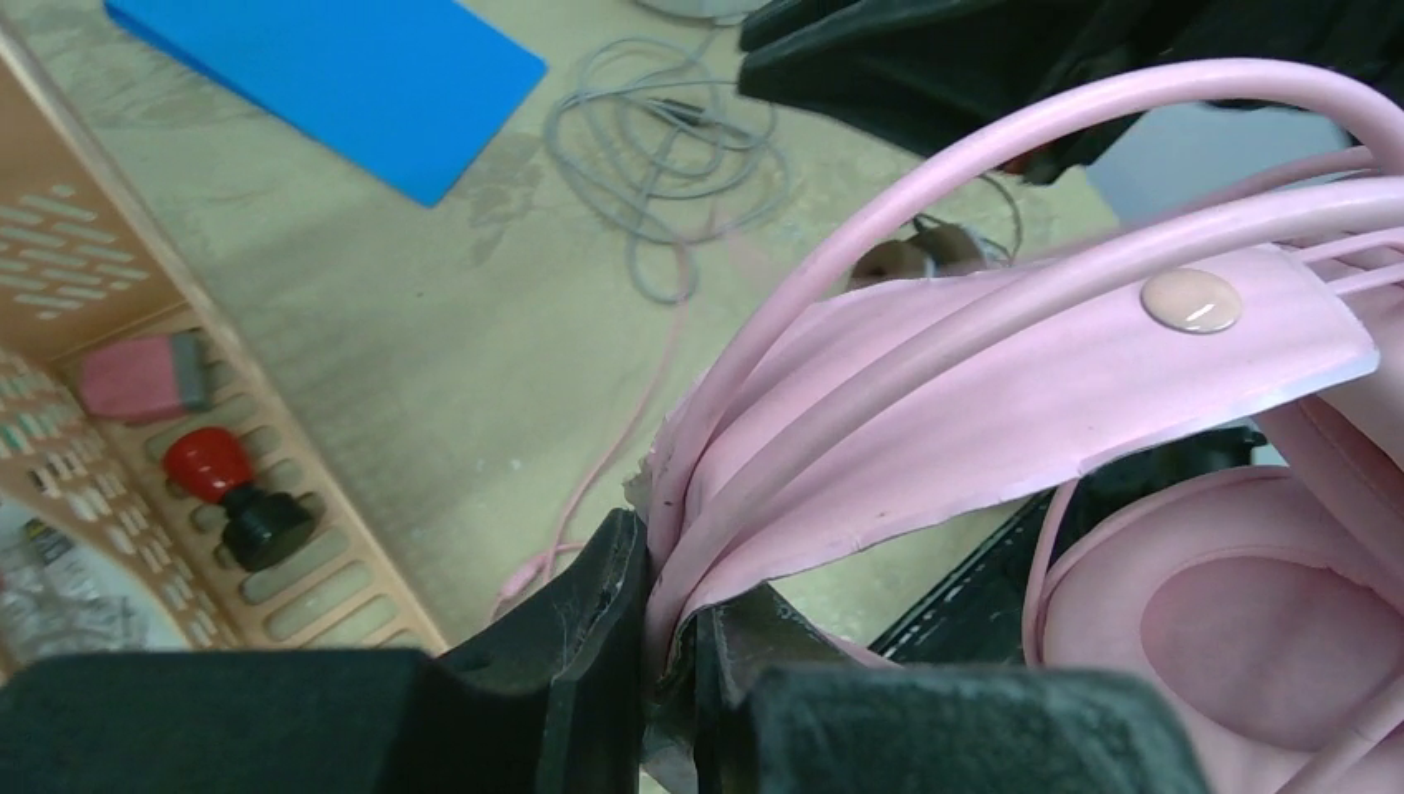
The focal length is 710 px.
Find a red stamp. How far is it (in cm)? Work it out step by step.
Location: (234, 480)
Edges: (177, 440), (290, 553)
Size in pixels = √((290 − 177)² + (553 − 440)²) = 160 px
Physical size ≈ 8.1 cm
Distance = focal length × physical size ÷ size in pixels = 710 × 8.1 ÷ 160 = 35.9 cm
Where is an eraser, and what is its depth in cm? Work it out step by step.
Location: (141, 373)
Edges: (135, 337), (150, 420)
Size in pixels = √((150 − 135)² + (420 − 337)²) = 84 px
Physical size ≈ 4.6 cm
Distance = focal length × physical size ÷ size in pixels = 710 × 4.6 ÷ 84 = 38.9 cm
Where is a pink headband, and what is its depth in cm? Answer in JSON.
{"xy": [995, 381], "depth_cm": 9.2}
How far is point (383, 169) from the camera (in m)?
0.48
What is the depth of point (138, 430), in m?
0.38
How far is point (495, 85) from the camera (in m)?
0.52
